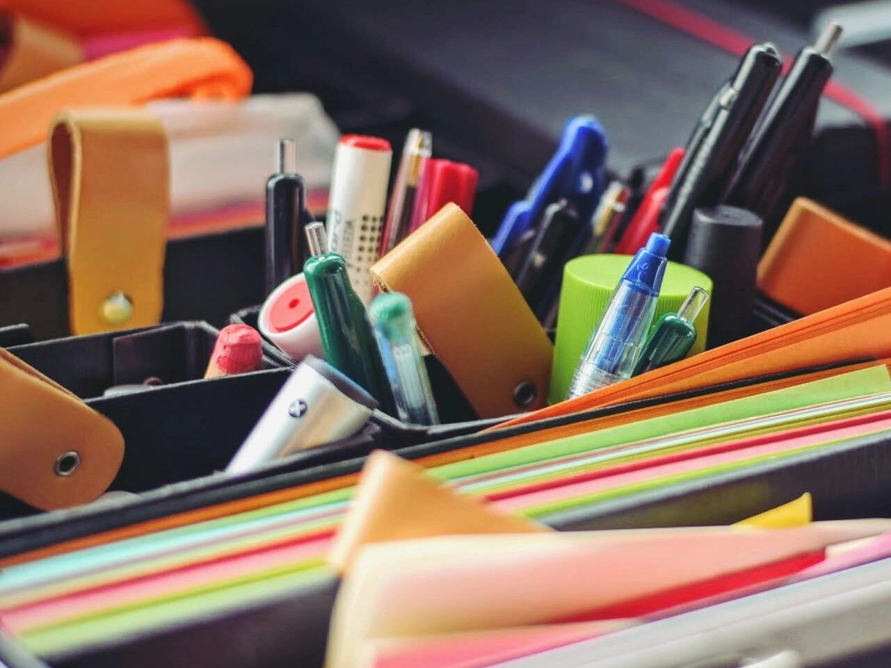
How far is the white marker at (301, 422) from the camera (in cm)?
80.5
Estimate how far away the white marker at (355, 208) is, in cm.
88.7
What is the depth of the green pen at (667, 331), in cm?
85.0
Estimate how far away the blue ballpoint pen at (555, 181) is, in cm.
91.5
